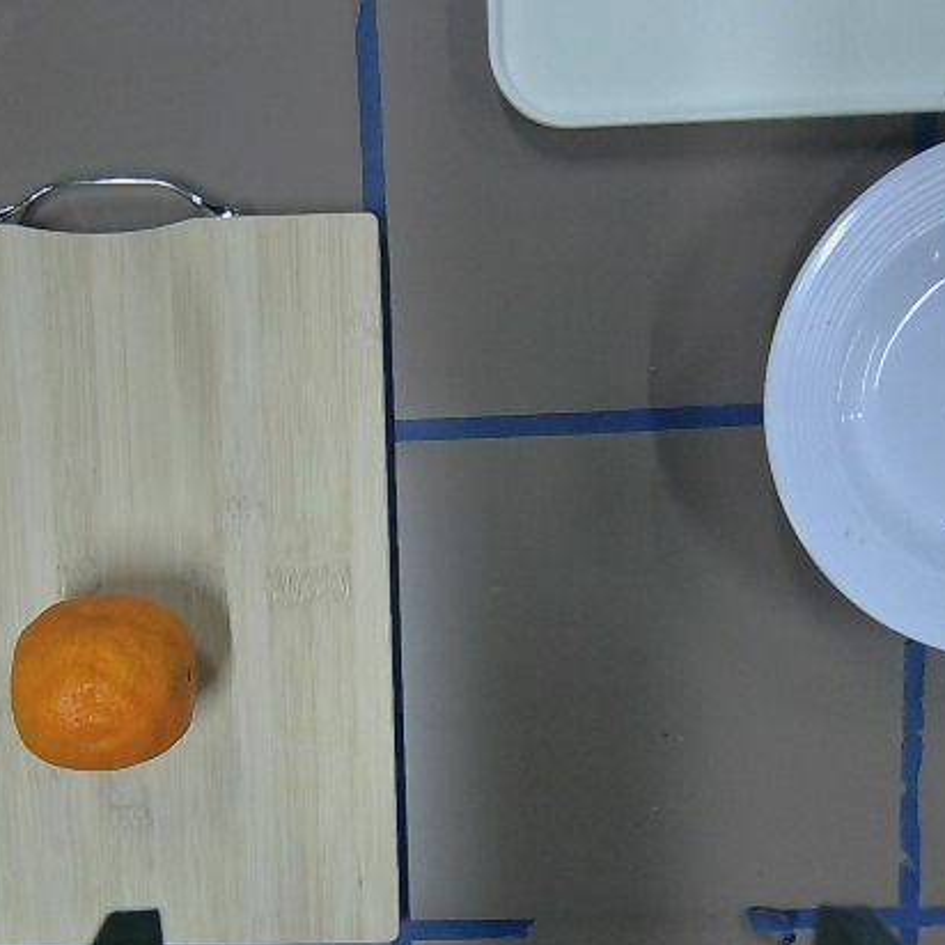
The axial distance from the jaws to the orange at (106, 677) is 0.264 m.
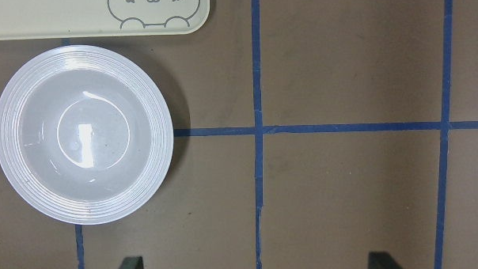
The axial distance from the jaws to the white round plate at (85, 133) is 0.321 m.
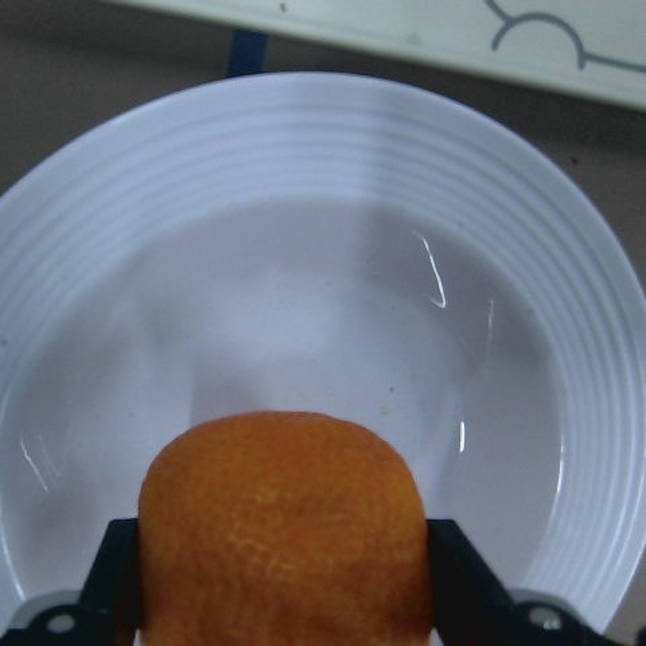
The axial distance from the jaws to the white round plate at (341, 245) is 0.020 m.
